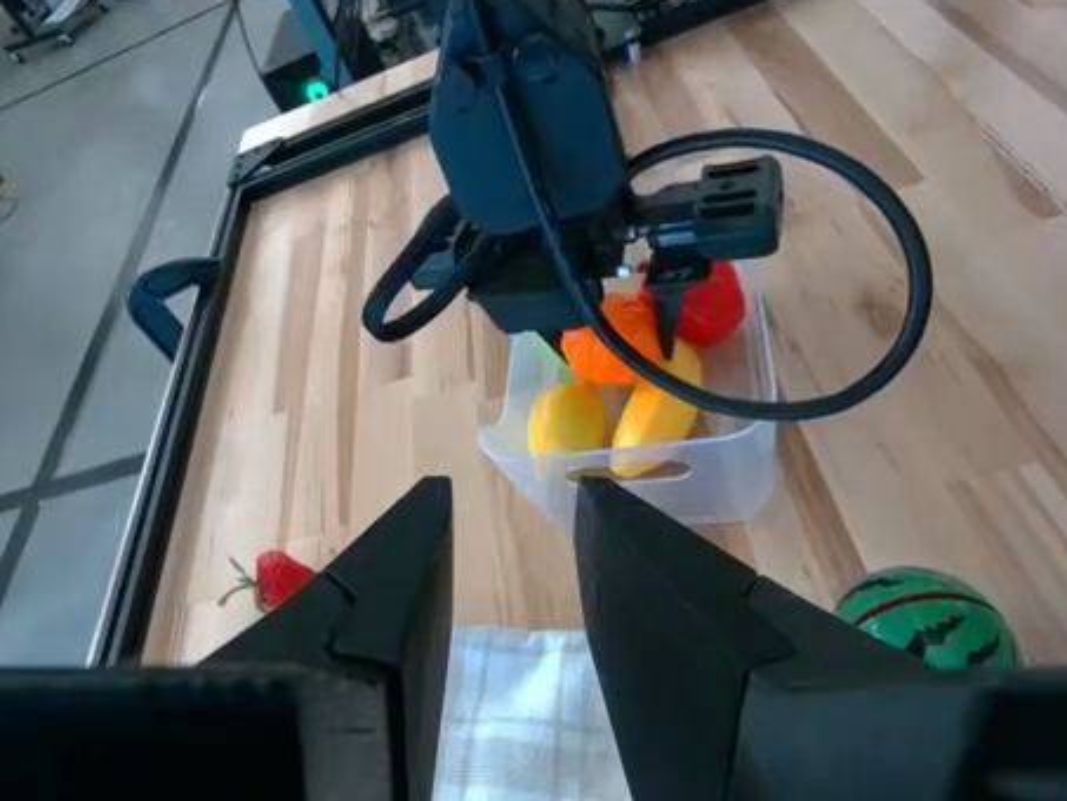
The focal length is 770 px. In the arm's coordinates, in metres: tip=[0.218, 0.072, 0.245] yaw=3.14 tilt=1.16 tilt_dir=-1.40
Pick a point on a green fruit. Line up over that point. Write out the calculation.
Green fruit: at (910, 604)
Going straight down, the gripper lands: below the picture
Error right in the picture: about 0.080 m
Error up in the picture: about 0.070 m
Picture right, in the arm's axes = (cos(yaw), sin(yaw)) = (cos(3.14), sin(3.14)) = (-1.000, 0.002)
Picture up, in the arm's axes = (-sin(yaw), cos(yaw)) = (-0.002, -1.000)
Move = error right * picture right + error up * picture up = 0.080 * (-1.000, 0.002) + 0.070 * (-0.002, -1.000) = (-0.080, -0.070) m
Goal = tip + move = (0.218, 0.072) + (-0.080, -0.070) = (0.138, 0.002) m
Distance to move = sqrt((-0.080)^2 + (-0.070)^2) = 0.106 m
Lined up to begin with (within 0.02 m)? 0.106 >= 0.02, so no
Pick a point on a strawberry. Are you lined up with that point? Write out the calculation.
Strawberry: at (281, 573)
Going straight down, the gripper lands: below the picture
Error right in the picture: about -0.220 m
Error up in the picture: about 0.170 m
Picture right, in the arm's axes = (cos(yaw), sin(yaw)) = (cos(3.14), sin(3.14)) = (-1.000, 0.002)
Picture up, in the arm's axes = (-sin(yaw), cos(yaw)) = (-0.002, -1.000)
Move = error right * picture right + error up * picture up = -0.220 * (-1.000, 0.002) + 0.170 * (-0.002, -1.000) = (0.220, -0.170) m
Goal = tip + move = (0.218, 0.072) + (0.220, -0.170) = (0.438, -0.098) m
Distance to move = sqrt(0.220^2 + (-0.170)^2) = 0.278 m
Lined up (within 0.02 m)? 0.278 >= 0.02, so no
